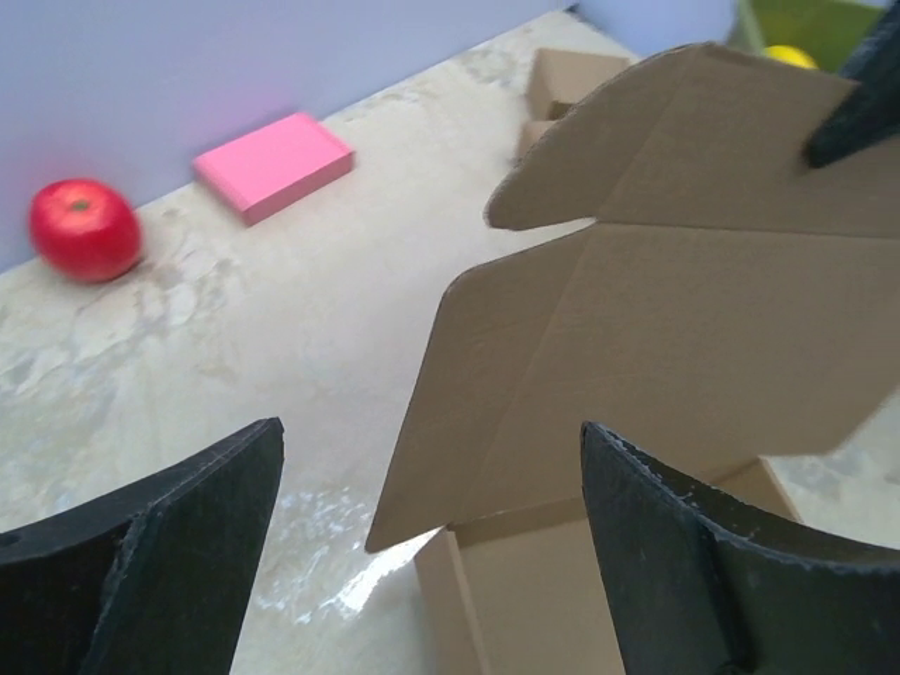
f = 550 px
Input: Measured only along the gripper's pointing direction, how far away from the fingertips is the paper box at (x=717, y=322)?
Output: Something like 8.0 cm.
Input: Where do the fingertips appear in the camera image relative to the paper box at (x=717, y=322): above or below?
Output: The fingertips appear below the paper box at (x=717, y=322) in the camera image.
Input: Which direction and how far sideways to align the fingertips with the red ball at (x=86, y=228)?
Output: Roughly 27.0 cm left.
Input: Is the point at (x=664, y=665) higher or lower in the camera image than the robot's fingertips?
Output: In the camera image, the point at (x=664, y=665) appears lower than the robot's fingertips.
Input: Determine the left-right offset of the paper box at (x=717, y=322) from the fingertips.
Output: That's 11.9 cm right.
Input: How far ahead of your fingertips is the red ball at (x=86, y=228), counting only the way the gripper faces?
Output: Estimated 25.6 cm.
